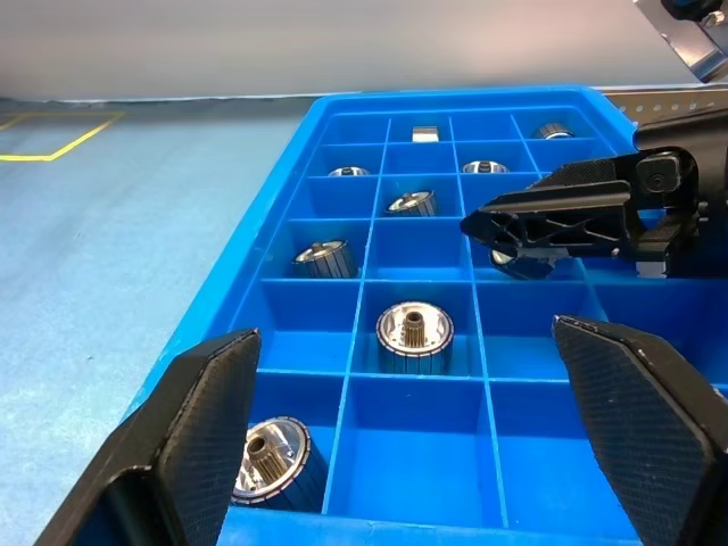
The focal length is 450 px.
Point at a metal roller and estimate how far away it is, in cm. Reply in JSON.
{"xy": [415, 332], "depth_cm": 19.4}
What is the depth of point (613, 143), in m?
0.282
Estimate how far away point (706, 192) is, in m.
0.147
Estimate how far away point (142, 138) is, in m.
0.504
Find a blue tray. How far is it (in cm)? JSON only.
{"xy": [473, 455], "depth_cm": 17.8}
